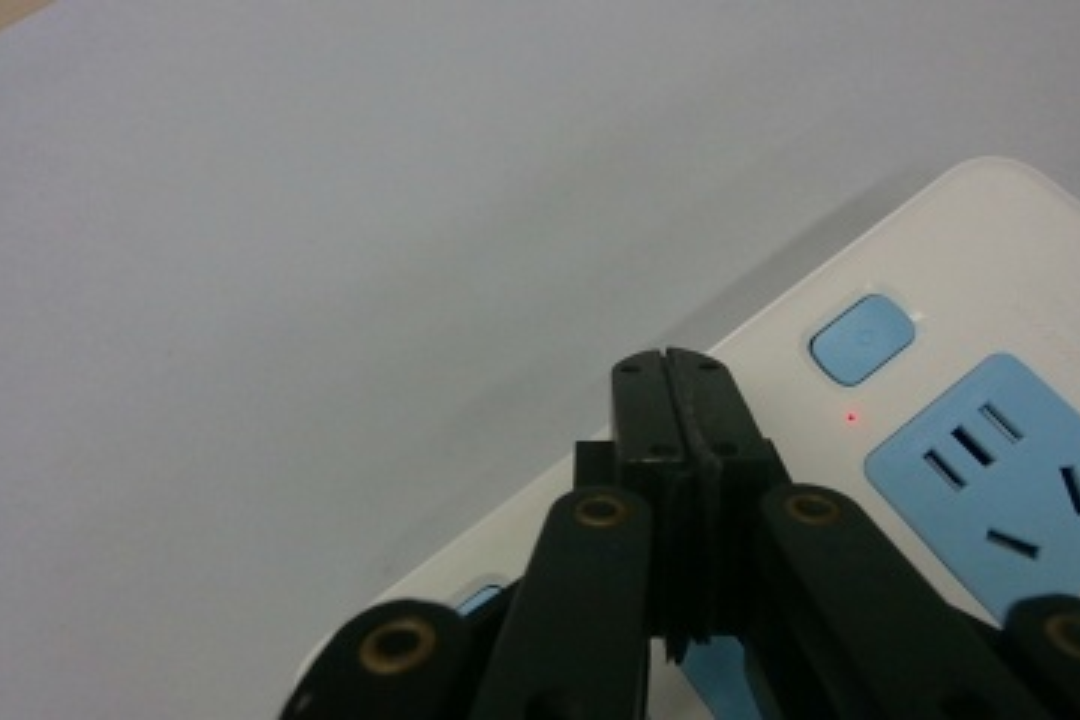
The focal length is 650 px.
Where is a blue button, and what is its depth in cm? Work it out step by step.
Location: (871, 334)
Edge pixels: (844, 316), (883, 365)
Size in pixels = sqrt((883 - 844)**2 + (365 - 316)**2) = 63 px
Actual size ~ 1.1 cm
Depth = focal length * actual size / size in pixels = 650 * 1.1 / 63 = 11.3 cm
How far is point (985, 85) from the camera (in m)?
0.17
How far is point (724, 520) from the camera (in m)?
0.08
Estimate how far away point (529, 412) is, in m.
0.15
